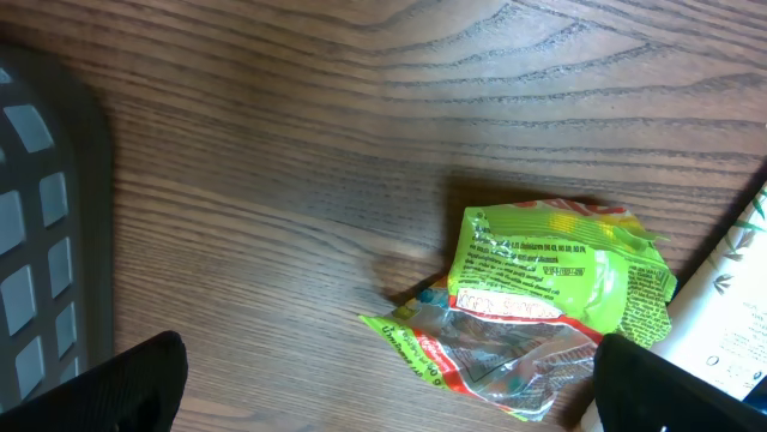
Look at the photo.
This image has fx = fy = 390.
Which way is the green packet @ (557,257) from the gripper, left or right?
Right.
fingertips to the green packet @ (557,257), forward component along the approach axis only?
2.6 in.
